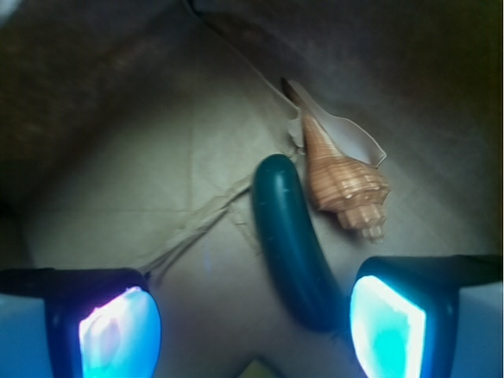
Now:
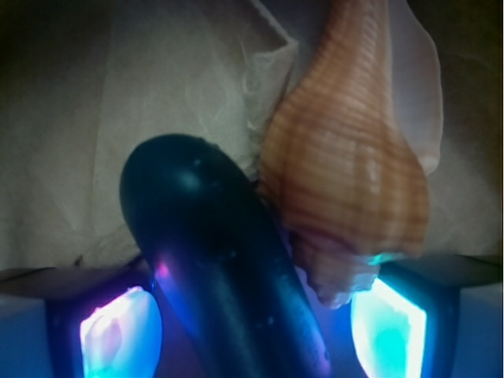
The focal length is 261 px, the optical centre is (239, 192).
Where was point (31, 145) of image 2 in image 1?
[150, 167]
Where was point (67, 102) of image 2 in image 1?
[171, 143]
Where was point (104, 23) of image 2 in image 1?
[188, 101]
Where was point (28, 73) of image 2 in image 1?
[143, 128]
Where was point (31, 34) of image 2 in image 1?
[141, 106]
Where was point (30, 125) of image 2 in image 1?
[148, 156]
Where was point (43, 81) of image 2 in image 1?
[154, 132]
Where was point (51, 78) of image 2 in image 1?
[159, 130]
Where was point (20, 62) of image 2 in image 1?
[136, 122]
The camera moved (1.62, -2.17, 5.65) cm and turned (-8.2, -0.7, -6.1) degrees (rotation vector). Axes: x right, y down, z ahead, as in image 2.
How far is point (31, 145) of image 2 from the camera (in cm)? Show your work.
In image 1: (150, 167)
Lens distortion: too large to triangulate
Depth: about 6.5 cm
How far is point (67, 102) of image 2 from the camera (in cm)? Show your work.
In image 1: (171, 143)
Lens distortion: too large to triangulate
Depth: about 6.3 cm
